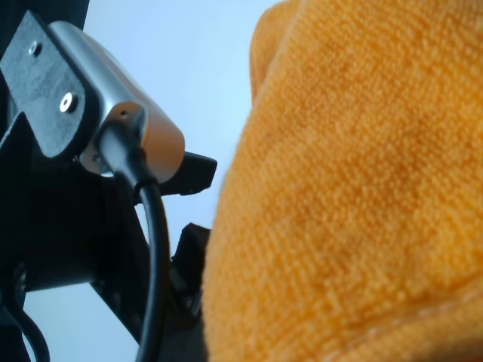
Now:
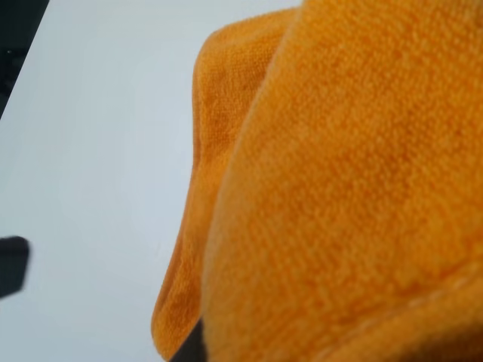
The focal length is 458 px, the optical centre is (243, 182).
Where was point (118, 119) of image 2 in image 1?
[172, 97]
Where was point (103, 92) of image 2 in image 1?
[157, 75]
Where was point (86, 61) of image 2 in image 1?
[138, 50]
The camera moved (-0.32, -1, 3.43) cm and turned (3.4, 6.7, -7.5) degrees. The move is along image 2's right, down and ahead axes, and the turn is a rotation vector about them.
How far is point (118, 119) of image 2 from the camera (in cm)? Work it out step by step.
In image 1: (172, 97)
Lens distortion: small
Without the rotation = (172, 97) rotated by (-3.4, -6.7, 7.5) degrees = (127, 111)
Disparity in x = 127 - 118 = 9 px, too small to triangulate
Depth by eye ~ 27.4 cm
